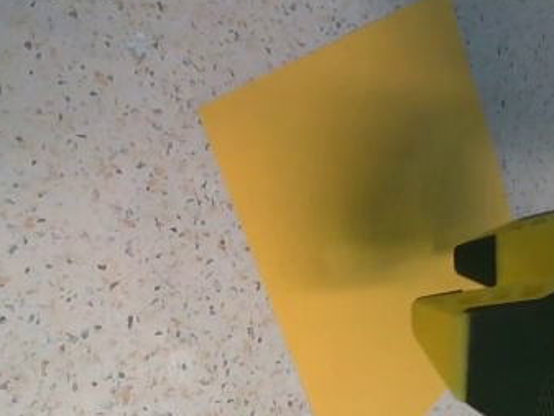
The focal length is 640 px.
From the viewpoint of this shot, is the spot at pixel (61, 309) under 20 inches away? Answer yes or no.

yes

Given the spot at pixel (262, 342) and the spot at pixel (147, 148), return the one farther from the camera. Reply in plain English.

Ranking the spot at pixel (262, 342) and the spot at pixel (147, 148) by depth, the farther comes out as the spot at pixel (262, 342).

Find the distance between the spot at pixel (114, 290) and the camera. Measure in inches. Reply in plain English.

From the viewpoint of this photo, the spot at pixel (114, 290) is 8.4 inches away.

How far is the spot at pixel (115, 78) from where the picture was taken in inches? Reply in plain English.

From the viewpoint of this photo, the spot at pixel (115, 78) is 8.4 inches away.

